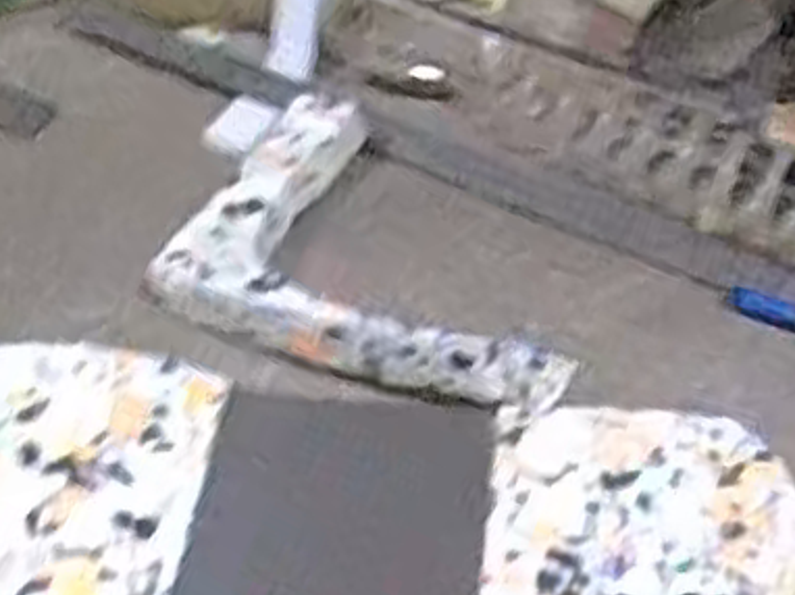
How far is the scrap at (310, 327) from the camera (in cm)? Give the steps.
Endpoints: (242, 159), (531, 420)
True size ≈ 21.1 cm
Size in the image = sqrt((531 - 242)^2 + (420 - 159)^2) = 389 px
Focal length ≈ 1320 px
Depth = focal length * true size / size in the image = 1320 * 21.1 / 389 = 71.6 cm
